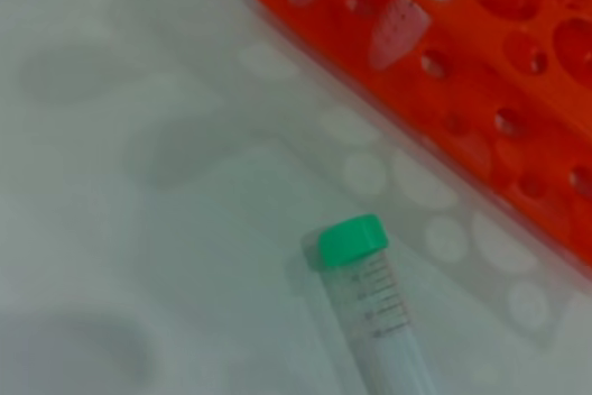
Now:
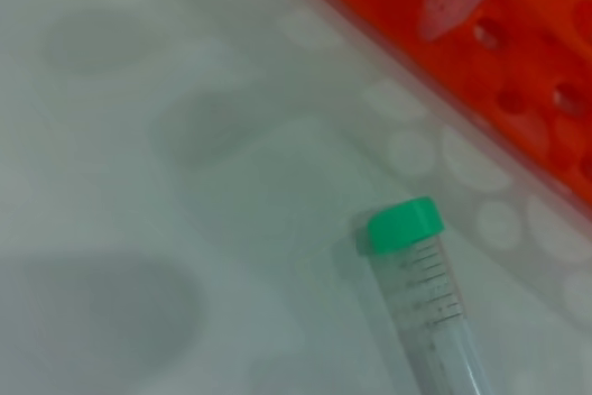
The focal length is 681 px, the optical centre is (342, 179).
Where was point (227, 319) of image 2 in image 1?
[191, 331]
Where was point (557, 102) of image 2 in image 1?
[499, 125]
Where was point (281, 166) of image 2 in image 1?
[242, 188]
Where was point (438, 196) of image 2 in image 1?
[391, 214]
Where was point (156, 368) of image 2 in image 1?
[124, 378]
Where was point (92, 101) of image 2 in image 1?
[62, 130]
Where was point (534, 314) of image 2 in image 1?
[481, 322]
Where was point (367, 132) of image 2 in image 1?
[322, 156]
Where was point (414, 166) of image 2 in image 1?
[367, 186]
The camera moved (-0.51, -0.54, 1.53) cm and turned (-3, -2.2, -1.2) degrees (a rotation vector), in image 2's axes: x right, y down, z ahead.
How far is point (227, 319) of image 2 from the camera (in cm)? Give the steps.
Match in image 1: (191, 331)
Lens distortion: small
Corrected for the turn = (191, 331) rotated by (3, 2.2, 1.2) degrees = (217, 290)
Parallax in y = 290 - 319 = -29 px
Pixels from centre = 290 - 179 = 111 px
Depth = (focal length * move down - pixels from centre * move ahead) / parallax = (681 * (-0.54) - 111 * 1.53) / (-29) = (-367.74 - 169.83) / (-29) = -537.57 / (-29) = 18.5 cm
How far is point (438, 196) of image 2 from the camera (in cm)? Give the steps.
Match in image 1: (391, 214)
Lens distortion: small
Corrected for the turn = (391, 214) rotated by (3, 2.2, 1.2) degrees = (417, 180)
Parallax in x = 417 - 438 = -21 px
Pixels from centre = 417 - 342 = 75 px
Depth = (focal length * move right - pixels from centre * move ahead) / parallax = (681 * (-0.51) - 75 * 1.53) / (-21) = (-347.31 - 114.75) / (-21) = -462.06 / (-21) = 22.0 cm
